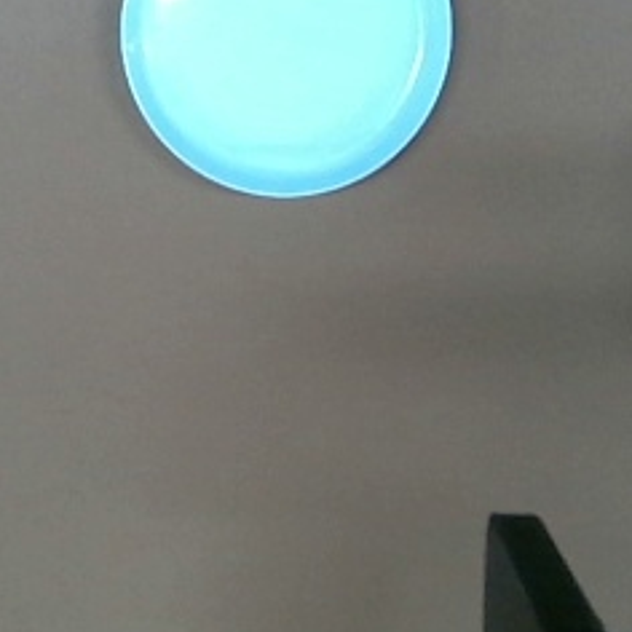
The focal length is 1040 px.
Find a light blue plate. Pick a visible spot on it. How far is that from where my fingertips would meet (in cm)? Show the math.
Where the fingertips would meet: at (179, 572), depth ≈ 16.4 cm
Light blue plate: at (285, 6), depth ≈ 59.2 cm
Forward = object depth − fingertip depth = 59.2 − 16.4 = 42.8 cm
Right of the fingertips ≈ 3.4 cm
Down from the fingertips ≈ -16.1 cm
Straight-line distance = √(forward² + right² + down²) = √(42.8² + 3.4² + (-16.1)²) = 45.9 cm
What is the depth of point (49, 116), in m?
0.608
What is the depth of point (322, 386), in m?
0.628
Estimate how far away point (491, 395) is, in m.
0.629
